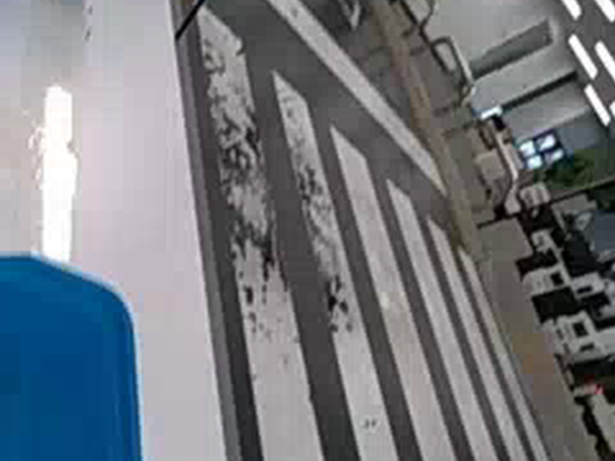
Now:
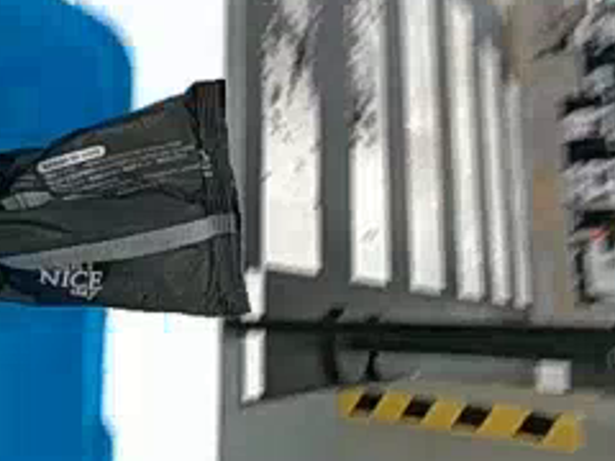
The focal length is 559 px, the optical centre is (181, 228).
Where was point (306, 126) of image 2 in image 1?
[283, 322]
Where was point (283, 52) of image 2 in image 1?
[251, 253]
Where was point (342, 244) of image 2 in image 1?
[342, 437]
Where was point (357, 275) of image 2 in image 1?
out of view
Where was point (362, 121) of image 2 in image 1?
[339, 304]
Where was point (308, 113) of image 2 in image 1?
[284, 309]
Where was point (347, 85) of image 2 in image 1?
[319, 271]
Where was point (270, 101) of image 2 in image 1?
[246, 302]
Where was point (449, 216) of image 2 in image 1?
[444, 390]
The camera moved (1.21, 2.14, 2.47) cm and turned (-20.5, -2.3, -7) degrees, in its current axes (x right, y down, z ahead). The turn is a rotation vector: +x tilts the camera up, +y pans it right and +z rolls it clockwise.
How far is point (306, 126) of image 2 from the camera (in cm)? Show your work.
Match in image 1: (283, 322)
Lens distortion: small
With the camera's turn undone = (283, 322) rotated by (20.5, 2.3, 7) degrees = (307, 134)
Disparity in y = 134 - 126 = 8 px, too small to triangulate
Depth by eye ≈ 219.7 cm
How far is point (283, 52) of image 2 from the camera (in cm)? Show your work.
Match in image 1: (251, 253)
Lens distortion: small
With the camera's turn undone = (251, 253) rotated by (20.5, 2.3, 7) degrees = (287, 58)
Disparity in y = 58 - 52 = 6 px, too small to triangulate
Depth by eye ≈ 211.8 cm
